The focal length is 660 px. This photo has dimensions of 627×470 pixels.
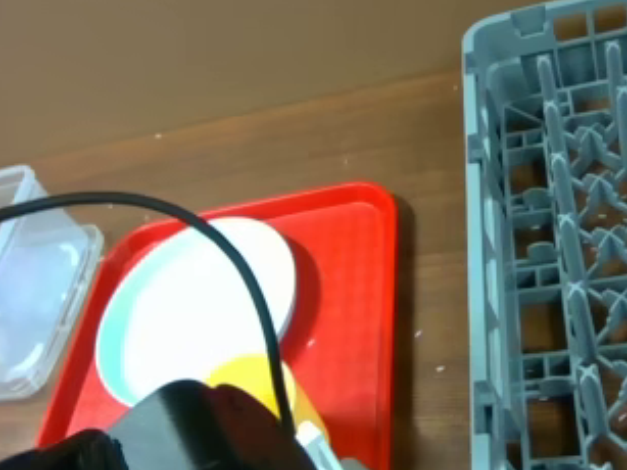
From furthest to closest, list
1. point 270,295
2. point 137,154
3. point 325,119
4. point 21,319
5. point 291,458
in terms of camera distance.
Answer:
point 137,154, point 325,119, point 21,319, point 270,295, point 291,458

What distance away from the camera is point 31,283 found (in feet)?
2.127

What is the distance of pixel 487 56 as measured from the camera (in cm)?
53.4

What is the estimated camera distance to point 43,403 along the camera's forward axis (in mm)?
622

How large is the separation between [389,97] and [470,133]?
0.776ft

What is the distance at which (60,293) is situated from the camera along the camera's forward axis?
2.238ft

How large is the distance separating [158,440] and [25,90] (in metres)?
0.680

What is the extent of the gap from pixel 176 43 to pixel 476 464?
535mm

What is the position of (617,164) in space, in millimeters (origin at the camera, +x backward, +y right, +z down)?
(-488, 239, -55)

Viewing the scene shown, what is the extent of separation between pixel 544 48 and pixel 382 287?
0.242m

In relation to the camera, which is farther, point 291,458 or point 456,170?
point 456,170

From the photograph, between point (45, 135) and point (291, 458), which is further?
point (45, 135)

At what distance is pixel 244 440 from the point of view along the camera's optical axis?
0.216 m

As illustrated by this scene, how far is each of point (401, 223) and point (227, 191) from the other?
0.673 feet

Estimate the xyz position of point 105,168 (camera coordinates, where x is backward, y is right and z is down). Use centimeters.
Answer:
(-81.1, -23.3, -7.7)

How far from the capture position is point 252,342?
0.555 metres

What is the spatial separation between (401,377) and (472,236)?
0.137 meters

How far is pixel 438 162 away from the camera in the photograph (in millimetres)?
594

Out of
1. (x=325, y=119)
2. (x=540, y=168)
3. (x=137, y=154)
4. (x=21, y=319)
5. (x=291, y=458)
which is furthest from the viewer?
(x=137, y=154)

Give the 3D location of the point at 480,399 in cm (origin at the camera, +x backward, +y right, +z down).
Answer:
(-35.3, 9.2, 9.0)

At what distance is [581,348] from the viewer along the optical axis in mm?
405

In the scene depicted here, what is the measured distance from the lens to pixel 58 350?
2.137 feet

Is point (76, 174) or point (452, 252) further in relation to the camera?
point (76, 174)
